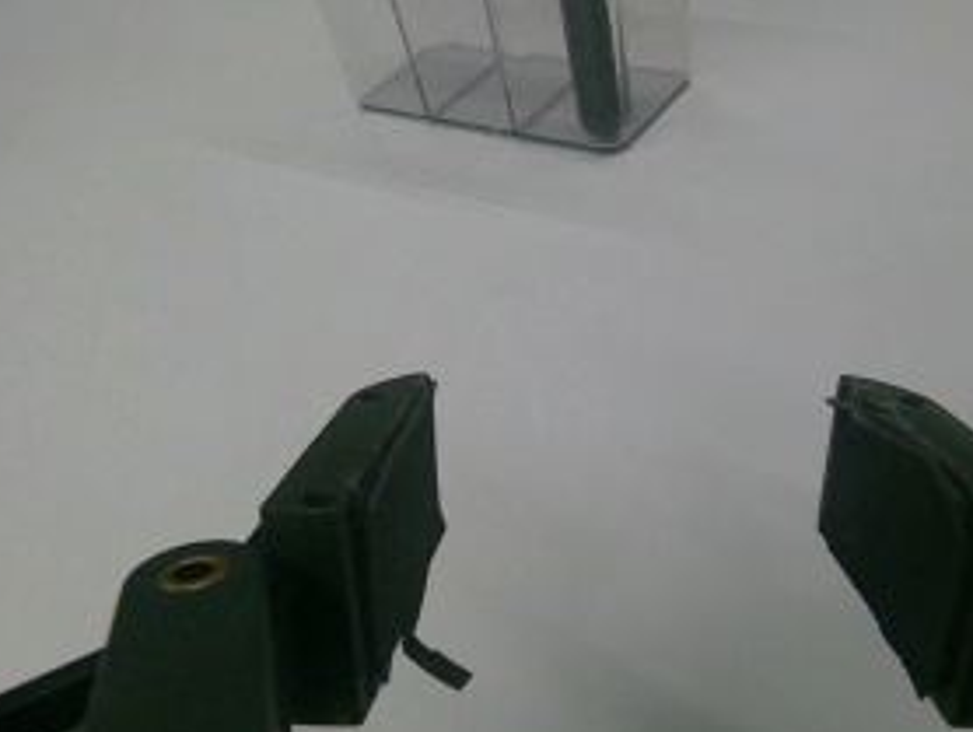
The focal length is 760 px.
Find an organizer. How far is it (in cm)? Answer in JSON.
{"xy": [533, 68], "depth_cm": 24.7}
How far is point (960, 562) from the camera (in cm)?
7.3
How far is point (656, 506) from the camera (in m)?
0.17
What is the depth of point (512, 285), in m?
0.22
